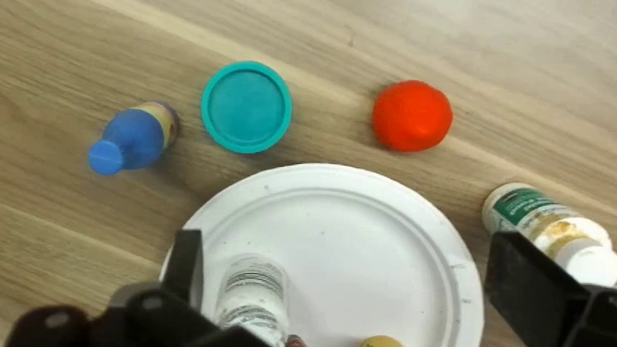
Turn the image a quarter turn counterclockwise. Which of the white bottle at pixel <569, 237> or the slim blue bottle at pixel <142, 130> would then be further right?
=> the white bottle
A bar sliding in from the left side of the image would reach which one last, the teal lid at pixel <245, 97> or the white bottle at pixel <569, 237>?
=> the white bottle
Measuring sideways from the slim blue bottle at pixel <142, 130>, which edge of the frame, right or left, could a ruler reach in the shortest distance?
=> left
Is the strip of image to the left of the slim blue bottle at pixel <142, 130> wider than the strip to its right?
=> no
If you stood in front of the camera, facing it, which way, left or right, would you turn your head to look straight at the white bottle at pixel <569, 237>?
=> left
